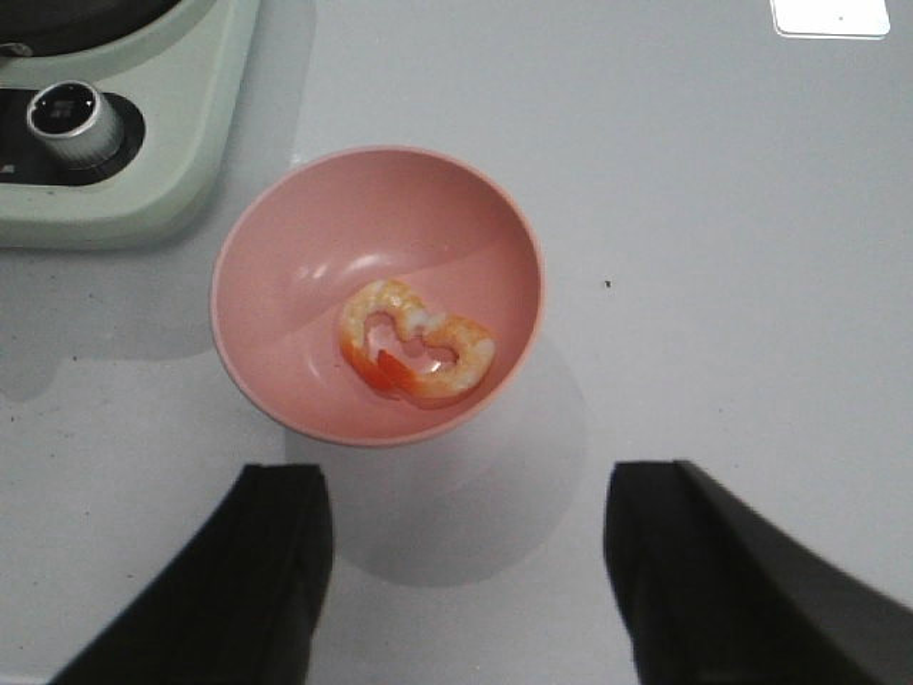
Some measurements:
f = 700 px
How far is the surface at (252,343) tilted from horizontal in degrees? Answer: 68°
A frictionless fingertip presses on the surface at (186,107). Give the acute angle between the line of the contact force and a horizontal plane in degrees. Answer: 89°
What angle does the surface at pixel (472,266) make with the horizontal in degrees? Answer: 47°
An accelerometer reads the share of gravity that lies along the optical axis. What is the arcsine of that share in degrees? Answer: 67°
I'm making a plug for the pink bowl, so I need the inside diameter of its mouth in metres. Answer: 0.13 m
